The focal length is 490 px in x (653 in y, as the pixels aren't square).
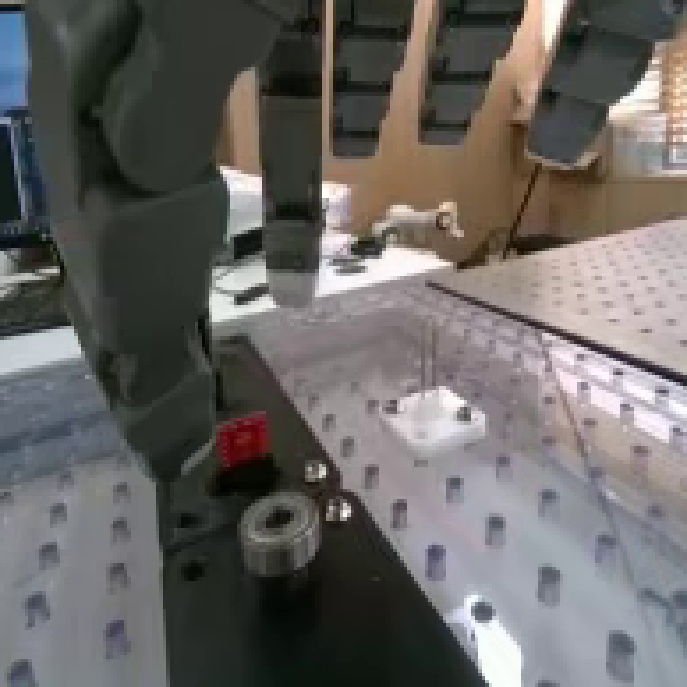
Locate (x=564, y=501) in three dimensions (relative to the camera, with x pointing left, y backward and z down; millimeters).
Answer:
(-81, -177, 44)

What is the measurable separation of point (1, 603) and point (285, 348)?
20.9 cm

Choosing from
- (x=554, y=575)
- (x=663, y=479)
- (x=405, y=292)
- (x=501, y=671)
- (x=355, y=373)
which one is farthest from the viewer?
(x=405, y=292)

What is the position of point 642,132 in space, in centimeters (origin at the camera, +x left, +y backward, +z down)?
(-161.2, -252.7, -85.6)

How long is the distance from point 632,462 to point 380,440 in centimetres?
10.5

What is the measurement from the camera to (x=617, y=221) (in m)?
2.68

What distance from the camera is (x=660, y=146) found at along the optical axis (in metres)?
2.45

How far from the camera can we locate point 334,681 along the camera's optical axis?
0.383 feet

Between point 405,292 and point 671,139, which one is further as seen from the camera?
point 671,139

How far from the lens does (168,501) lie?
0.624 ft

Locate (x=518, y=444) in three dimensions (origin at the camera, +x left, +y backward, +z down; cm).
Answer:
(-7.7, -21.1, 3.3)

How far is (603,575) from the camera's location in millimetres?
147

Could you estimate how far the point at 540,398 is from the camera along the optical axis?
0.24 metres

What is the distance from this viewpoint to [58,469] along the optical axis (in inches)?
9.44

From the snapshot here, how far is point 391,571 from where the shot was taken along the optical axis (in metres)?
0.15

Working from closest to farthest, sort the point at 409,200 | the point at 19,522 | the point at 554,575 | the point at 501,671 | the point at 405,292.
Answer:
the point at 501,671
the point at 554,575
the point at 19,522
the point at 405,292
the point at 409,200

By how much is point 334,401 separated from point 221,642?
0.477ft

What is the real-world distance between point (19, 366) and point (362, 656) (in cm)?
63.6

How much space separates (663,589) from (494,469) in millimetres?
68

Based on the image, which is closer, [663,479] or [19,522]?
[663,479]

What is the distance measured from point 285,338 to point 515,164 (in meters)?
3.29

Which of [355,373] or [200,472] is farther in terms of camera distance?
[355,373]

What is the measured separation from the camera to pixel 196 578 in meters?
0.15
